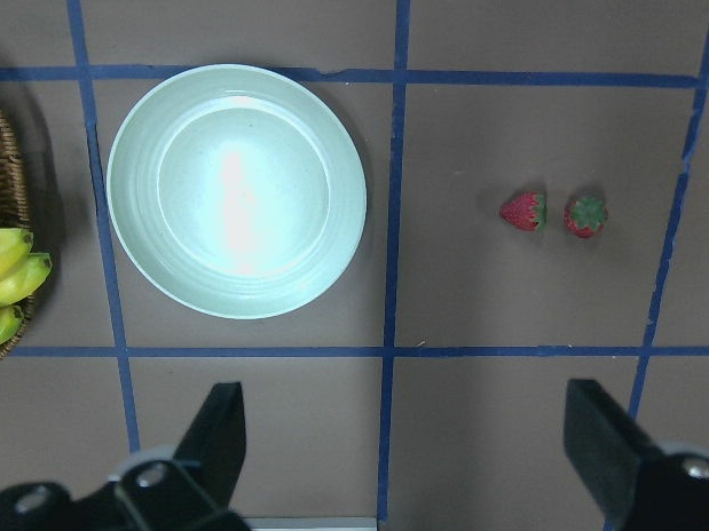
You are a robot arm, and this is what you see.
| Euclidean distance the point at column 164, row 250 to the point at column 466, row 200 (cm) | 25.0 |
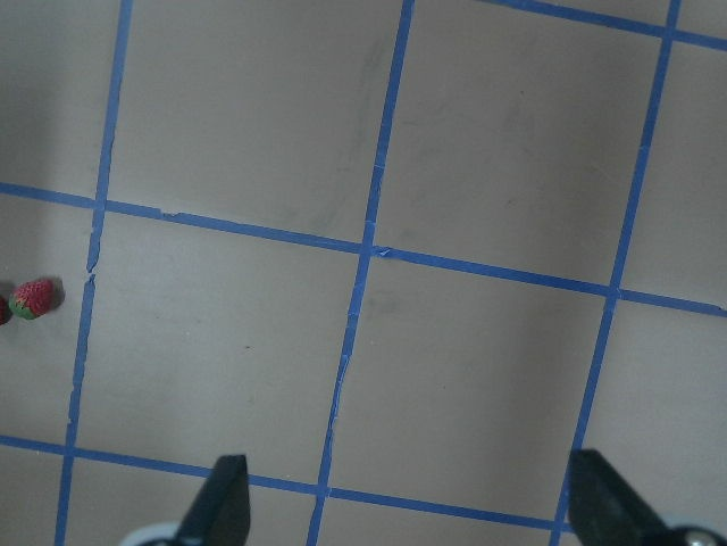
| Euclidean distance the point at column 638, row 360 to the point at column 529, row 489 (cm) | 16.4 |
